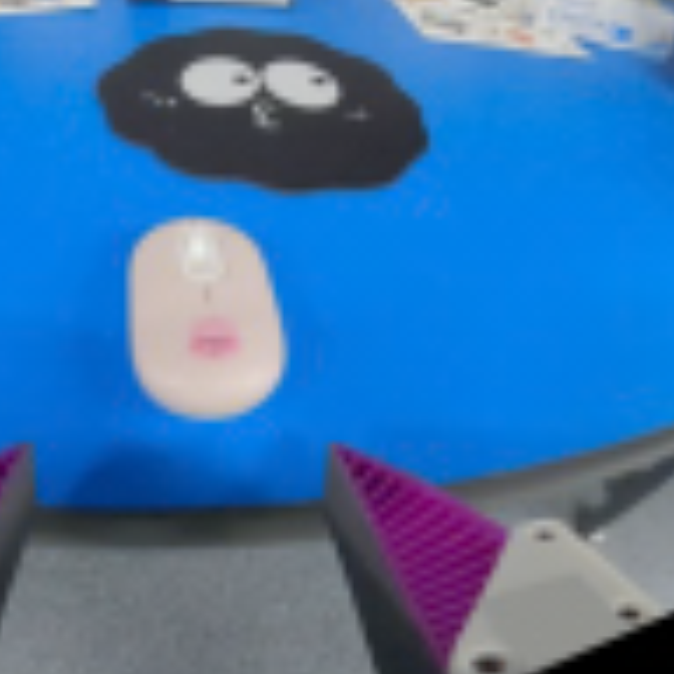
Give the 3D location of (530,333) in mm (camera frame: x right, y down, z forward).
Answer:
(99, 2, 301)

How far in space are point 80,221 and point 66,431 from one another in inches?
4.64

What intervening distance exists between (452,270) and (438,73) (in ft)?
0.730

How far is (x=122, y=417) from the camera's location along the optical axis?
8.89 inches

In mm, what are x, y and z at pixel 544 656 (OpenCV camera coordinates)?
(35, 49, 79)

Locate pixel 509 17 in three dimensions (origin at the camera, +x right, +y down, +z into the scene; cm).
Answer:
(20.5, -32.3, 58.0)

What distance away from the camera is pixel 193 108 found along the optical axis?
0.356 m

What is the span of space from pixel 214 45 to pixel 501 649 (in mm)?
434

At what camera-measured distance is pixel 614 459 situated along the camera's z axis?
10.92 inches

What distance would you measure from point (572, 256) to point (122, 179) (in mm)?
264

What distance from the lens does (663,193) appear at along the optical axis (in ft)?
1.392

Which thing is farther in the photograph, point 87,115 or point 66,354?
point 87,115

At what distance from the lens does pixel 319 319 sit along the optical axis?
10.97 inches

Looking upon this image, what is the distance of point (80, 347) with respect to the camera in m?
0.239

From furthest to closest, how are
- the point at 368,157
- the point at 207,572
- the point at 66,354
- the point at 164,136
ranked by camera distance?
the point at 207,572, the point at 368,157, the point at 164,136, the point at 66,354

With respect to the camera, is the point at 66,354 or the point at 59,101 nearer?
the point at 66,354

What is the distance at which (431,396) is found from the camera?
0.266 m

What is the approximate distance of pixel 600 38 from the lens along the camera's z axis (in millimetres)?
594

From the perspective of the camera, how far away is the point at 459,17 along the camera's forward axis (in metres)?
0.547

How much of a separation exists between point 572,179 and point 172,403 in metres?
0.319

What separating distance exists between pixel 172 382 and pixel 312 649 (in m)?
0.873

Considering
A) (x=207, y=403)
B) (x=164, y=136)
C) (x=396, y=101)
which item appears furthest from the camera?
(x=396, y=101)

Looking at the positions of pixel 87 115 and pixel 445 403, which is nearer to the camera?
pixel 445 403
